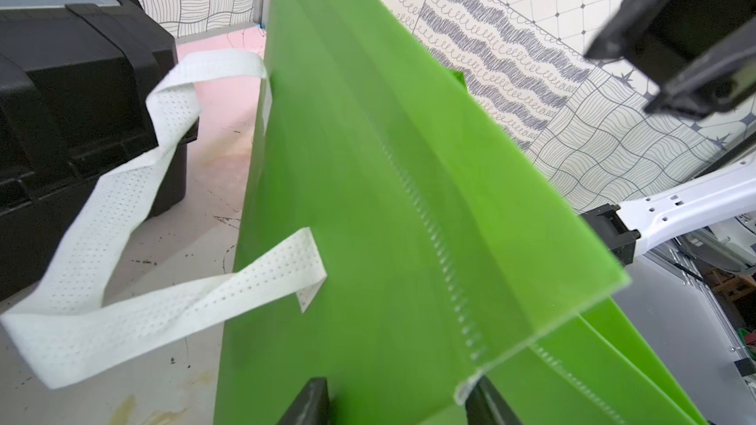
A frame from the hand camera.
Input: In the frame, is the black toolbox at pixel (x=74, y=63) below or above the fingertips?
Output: above
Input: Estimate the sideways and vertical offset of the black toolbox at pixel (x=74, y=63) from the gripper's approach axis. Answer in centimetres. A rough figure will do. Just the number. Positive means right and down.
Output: -20, -9
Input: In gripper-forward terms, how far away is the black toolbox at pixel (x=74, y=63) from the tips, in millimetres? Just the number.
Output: 143
